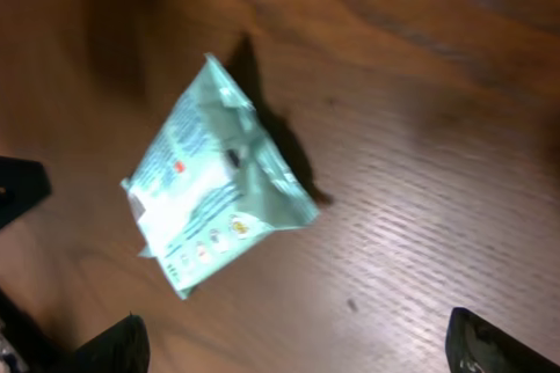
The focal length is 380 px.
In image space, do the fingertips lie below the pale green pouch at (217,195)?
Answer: Yes.
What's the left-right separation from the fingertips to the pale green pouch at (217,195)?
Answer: It comes to 3.3 cm to the left.
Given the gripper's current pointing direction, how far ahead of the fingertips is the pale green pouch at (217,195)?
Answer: The pale green pouch at (217,195): 8.2 cm.
